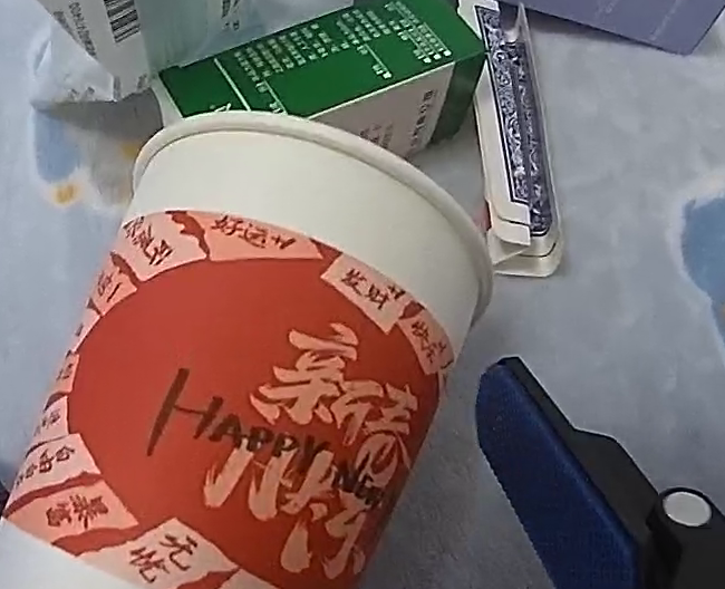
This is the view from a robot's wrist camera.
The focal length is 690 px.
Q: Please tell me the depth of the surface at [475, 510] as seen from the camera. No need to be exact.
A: 15 cm
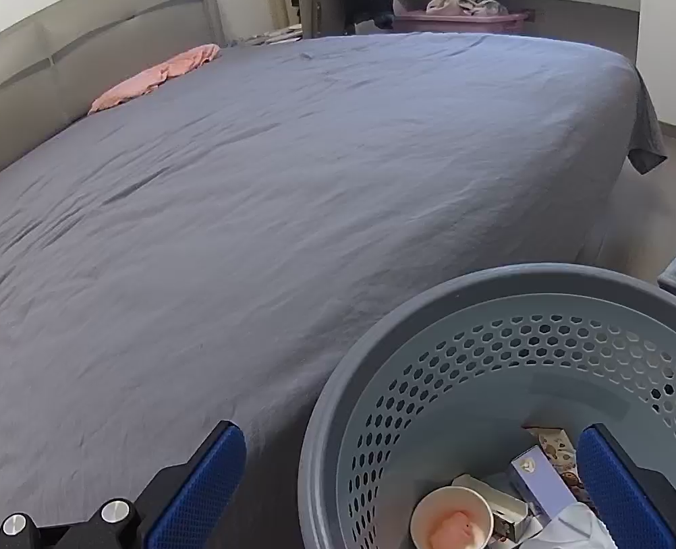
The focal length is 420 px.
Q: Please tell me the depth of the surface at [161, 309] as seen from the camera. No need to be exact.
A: 28 cm
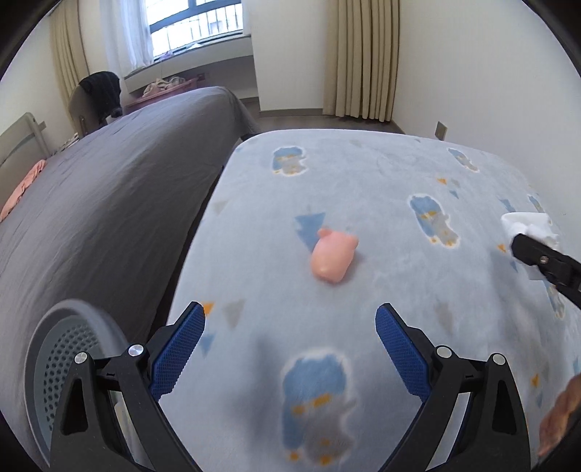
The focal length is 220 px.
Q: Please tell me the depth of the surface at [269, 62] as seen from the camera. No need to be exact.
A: 127 cm
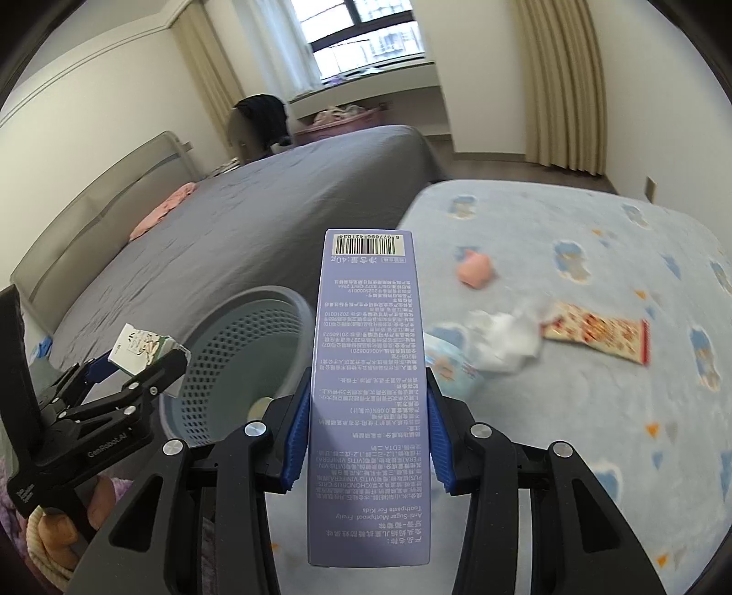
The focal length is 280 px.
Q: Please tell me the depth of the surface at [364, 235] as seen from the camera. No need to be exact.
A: 14 cm
